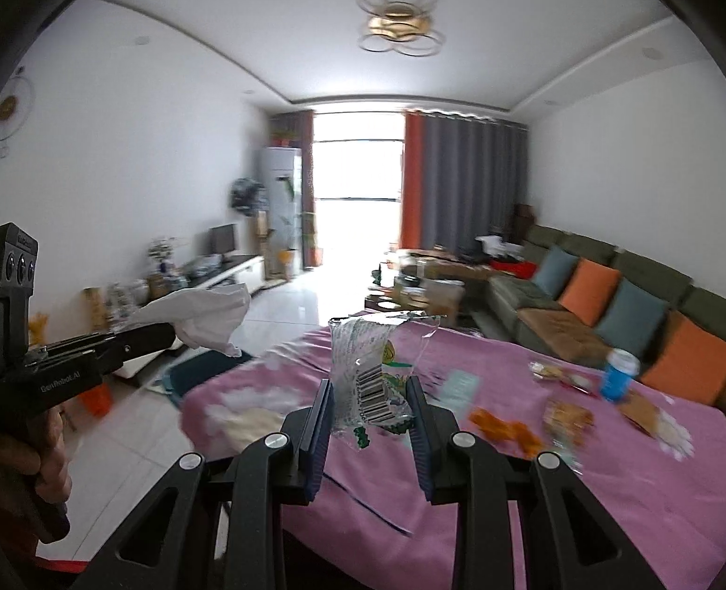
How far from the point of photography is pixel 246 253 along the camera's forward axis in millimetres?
3322

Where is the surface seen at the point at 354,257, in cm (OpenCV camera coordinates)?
(-13.6, -57.4, 439.8)

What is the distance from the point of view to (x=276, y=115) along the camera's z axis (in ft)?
11.376

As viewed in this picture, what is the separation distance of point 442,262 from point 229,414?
236.7 cm

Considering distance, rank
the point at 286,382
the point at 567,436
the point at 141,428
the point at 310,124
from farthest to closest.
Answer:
the point at 310,124 > the point at 141,428 > the point at 286,382 > the point at 567,436

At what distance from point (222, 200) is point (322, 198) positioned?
1.678m

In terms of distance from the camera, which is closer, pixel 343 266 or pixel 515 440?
pixel 515 440

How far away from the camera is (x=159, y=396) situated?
4.222 ft

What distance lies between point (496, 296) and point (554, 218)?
1.569 metres

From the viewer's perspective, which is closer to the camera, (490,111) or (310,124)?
(490,111)

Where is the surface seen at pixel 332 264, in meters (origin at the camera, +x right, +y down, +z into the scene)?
(-0.470, -0.473, 4.379)

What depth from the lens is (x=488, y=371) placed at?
43.2 cm

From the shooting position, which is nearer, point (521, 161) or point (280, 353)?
point (280, 353)

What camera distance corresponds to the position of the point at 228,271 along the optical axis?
2458 mm

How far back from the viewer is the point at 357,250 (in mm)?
4361

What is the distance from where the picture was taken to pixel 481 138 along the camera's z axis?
330.7 centimetres

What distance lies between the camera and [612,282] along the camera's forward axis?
1.294 meters

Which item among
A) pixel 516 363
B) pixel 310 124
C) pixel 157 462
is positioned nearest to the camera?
pixel 516 363

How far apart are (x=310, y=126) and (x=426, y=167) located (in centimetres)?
169.1

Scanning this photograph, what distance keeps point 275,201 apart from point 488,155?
2.895 metres

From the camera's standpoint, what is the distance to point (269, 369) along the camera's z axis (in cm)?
41.9

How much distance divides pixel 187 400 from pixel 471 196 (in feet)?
13.002

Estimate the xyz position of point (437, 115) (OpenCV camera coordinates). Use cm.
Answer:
(98.8, -247.0, 330.9)
